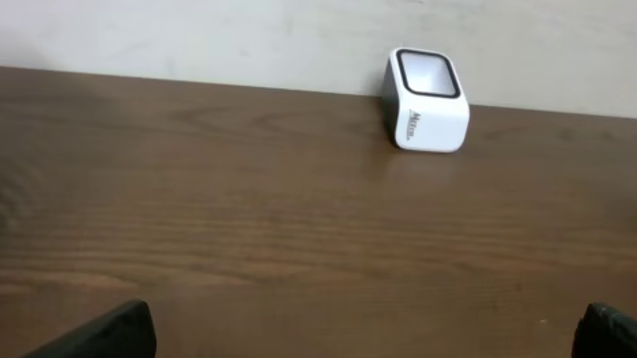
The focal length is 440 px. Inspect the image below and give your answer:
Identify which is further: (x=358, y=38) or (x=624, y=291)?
(x=358, y=38)

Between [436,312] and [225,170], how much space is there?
235mm

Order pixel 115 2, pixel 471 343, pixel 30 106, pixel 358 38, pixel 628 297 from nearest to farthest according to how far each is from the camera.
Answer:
pixel 471 343, pixel 628 297, pixel 30 106, pixel 115 2, pixel 358 38

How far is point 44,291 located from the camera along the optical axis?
0.298m

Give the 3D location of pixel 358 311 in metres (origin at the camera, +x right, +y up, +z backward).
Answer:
(0.029, -0.094, -0.314)

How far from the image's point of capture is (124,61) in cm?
56.4

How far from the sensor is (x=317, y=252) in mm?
358

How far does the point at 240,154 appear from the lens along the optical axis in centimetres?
46.2

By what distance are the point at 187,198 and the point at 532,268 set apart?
308mm

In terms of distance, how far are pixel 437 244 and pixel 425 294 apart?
0.064 metres

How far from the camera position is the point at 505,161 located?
0.533 m

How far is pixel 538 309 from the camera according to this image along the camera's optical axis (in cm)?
33.3

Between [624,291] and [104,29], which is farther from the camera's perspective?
[104,29]

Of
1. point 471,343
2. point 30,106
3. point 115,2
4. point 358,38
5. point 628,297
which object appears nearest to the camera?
point 471,343

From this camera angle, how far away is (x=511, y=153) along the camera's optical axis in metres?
0.553

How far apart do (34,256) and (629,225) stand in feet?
1.798

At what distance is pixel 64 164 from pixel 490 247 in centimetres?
38.7

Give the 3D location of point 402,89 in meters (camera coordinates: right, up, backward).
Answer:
(0.096, 0.102, -0.496)

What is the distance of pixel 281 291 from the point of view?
32.0 cm

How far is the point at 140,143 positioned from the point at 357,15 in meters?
0.308

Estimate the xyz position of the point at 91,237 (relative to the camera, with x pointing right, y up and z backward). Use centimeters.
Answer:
(-16.5, -4.3, -34.2)

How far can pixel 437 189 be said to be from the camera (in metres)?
0.458

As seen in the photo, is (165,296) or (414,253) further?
(414,253)
